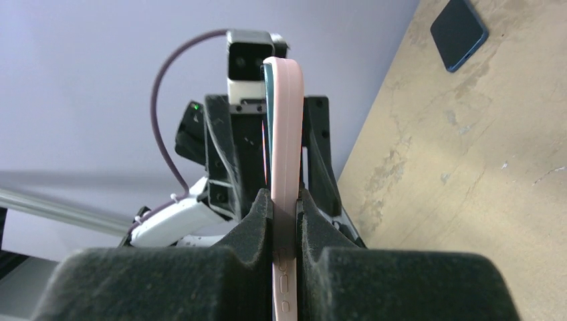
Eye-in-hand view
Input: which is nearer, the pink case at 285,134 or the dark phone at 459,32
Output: The pink case is closest.
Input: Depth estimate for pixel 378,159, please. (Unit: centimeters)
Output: Maybe 58.5 cm.
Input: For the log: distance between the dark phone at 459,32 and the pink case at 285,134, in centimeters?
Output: That's roughly 47.3 cm.
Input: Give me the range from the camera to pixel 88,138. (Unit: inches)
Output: Around 27.3 in.
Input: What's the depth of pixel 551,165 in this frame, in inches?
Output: It's about 10.5 in away.
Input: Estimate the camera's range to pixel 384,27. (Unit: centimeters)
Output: 66.5 cm.
